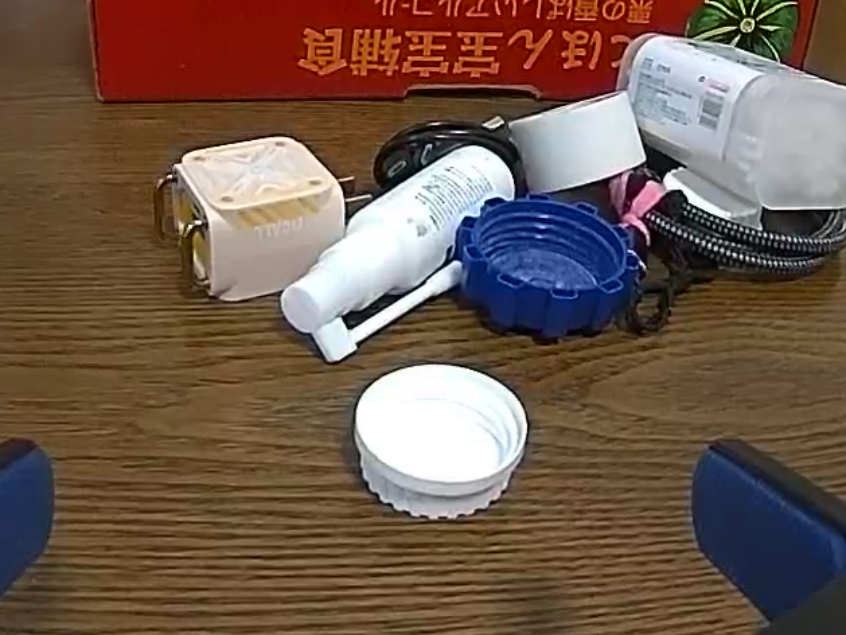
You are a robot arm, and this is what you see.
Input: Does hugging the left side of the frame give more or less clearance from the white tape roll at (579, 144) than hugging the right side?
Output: More
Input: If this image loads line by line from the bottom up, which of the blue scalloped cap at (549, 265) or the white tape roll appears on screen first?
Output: The blue scalloped cap
